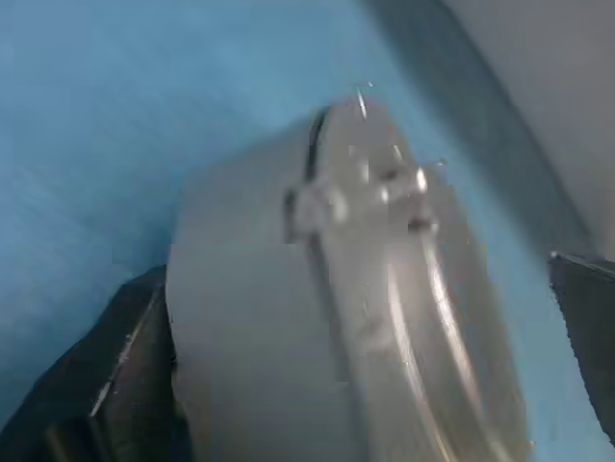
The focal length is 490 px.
Depth to the spot at (289, 226), please. Reply in plain English.
The spot at (289, 226) appears at a camera distance of 7.0 cm.

How much is the distance from the spot at (289, 226) to the spot at (36, 200)? Reply in plain English.
The vector from the spot at (289, 226) to the spot at (36, 200) has a length of 5.9 cm.

The spot at (94, 75) to the spot at (125, 359), how far? Reply in plain English.
Going straight from the spot at (94, 75) to the spot at (125, 359) covers 8.0 cm.

Please determine how far apart the spot at (96, 349) and the spot at (316, 164) are. Reply in plain English.
The estimated distance from the spot at (316, 164) to the spot at (96, 349) is 4.1 cm.

Could you estimate how far the spot at (316, 164) is from the camera? Reply in plain English.
Looking through the camera, the spot at (316, 164) is about 7.4 cm away.

Looking at this photo, is the spot at (125, 359) or the spot at (94, 75) farther from where the picture was taken? Reply in plain English.
Of the pair the spot at (125, 359) and the spot at (94, 75), the one farther out is the spot at (94, 75).

What's the depth to the spot at (36, 200)? Reply in plain English.
The distance from the camera to the spot at (36, 200) is 9.9 cm.

Depth to the spot at (96, 349), please. Reply in plain English.
Measured from the camera, the spot at (96, 349) is 6.8 cm away.

